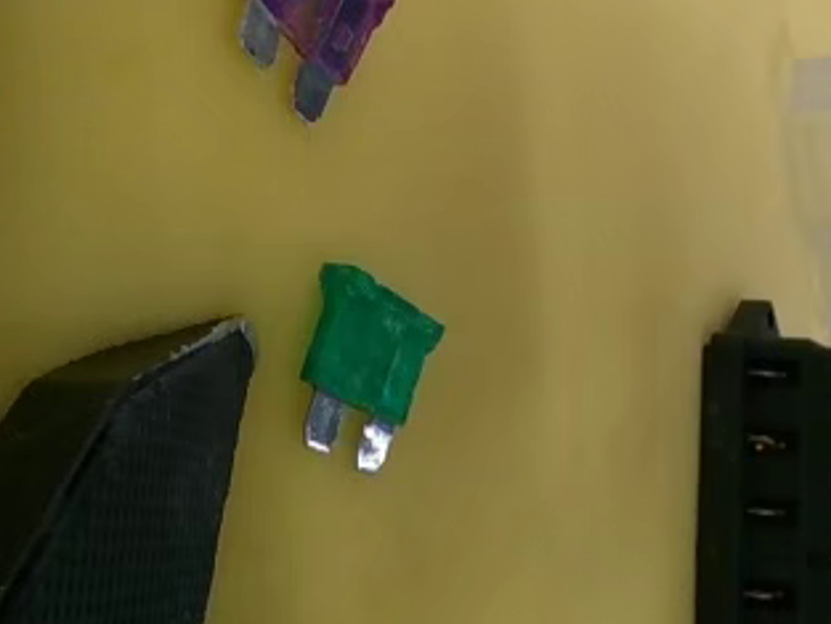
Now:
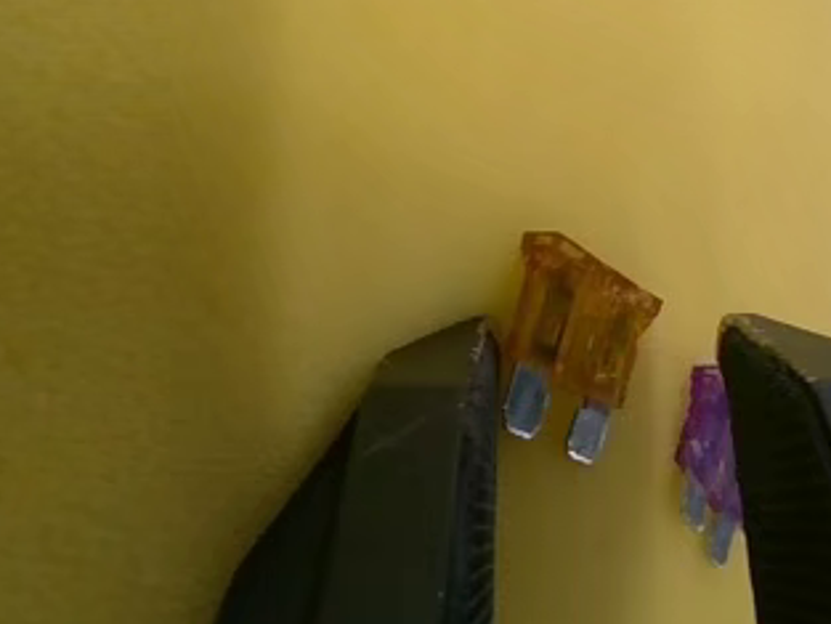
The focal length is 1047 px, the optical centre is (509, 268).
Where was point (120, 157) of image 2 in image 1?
out of view
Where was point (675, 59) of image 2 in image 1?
out of view
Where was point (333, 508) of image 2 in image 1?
on the gripper
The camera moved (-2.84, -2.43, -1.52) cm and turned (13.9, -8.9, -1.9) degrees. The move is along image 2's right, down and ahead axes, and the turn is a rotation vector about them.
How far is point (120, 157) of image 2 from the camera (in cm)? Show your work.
In image 1: out of view, so can't triangulate
Depth by eye ≈ 6.6 cm
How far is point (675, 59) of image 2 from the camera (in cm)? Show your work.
In image 1: out of view, so can't triangulate
Depth by eye ≈ 13.2 cm
